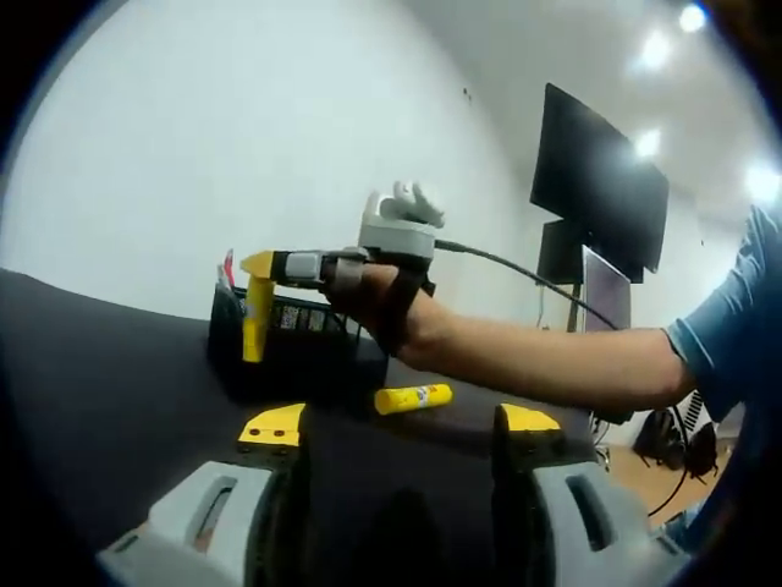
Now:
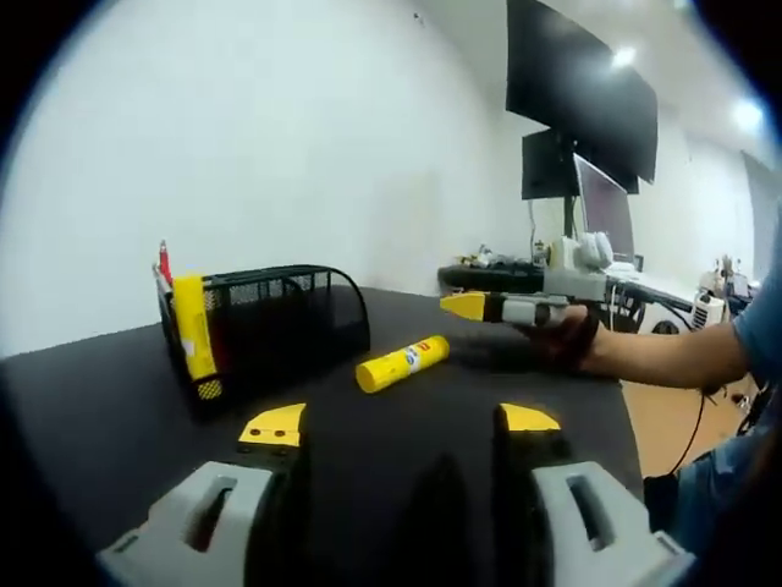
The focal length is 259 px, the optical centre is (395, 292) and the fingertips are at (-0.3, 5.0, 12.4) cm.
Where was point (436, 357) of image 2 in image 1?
[442, 400]
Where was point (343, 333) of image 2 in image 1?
[364, 366]
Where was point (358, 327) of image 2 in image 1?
[377, 364]
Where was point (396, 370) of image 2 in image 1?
[408, 400]
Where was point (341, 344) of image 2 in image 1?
[360, 377]
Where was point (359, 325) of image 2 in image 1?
[378, 363]
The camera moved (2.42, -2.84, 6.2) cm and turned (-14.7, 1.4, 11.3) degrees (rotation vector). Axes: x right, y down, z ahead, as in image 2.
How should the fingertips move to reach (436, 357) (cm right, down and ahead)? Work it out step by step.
In image 1: (442, 400)
Lens distortion: too large to triangulate
Depth by eye ≈ 27.5 cm
Right of the camera ≈ 4.5 cm
Down from the camera ≈ 7.1 cm
Offset = (right, down, depth) - fingertips = (4.5, 7.1, 27.5) - (-0.3, 5.0, 12.4) = (4.8, 2.1, 15.1) cm
Between the fingers? no
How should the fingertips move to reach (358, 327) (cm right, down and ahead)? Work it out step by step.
In image 1: (377, 364)
Lens distortion: too large to triangulate
Depth by eye ≈ 31.1 cm
Right of the camera = (x - centre x) × depth / focal length = (358 - 395) × 31.1 / 259 = -4.4 cm
Down from the camera = (y - centre y) × depth / focal length = (327 - 292) × 31.1 / 259 = 4.2 cm
Offset = (right, down, depth) - fingertips = (-4.4, 4.2, 31.1) - (-0.3, 5.0, 12.4) = (-4.1, -0.8, 18.7) cm
Between the fingers? no
